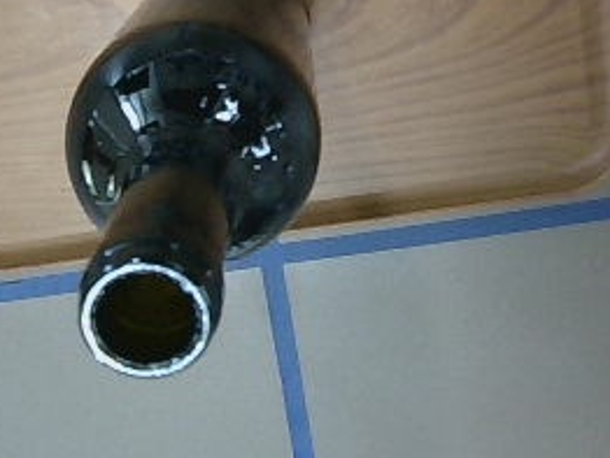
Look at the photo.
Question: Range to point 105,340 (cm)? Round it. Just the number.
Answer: 24

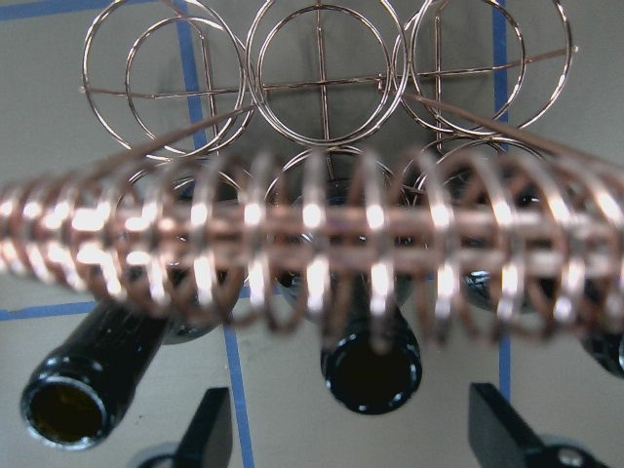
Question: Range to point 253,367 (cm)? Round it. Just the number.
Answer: 40

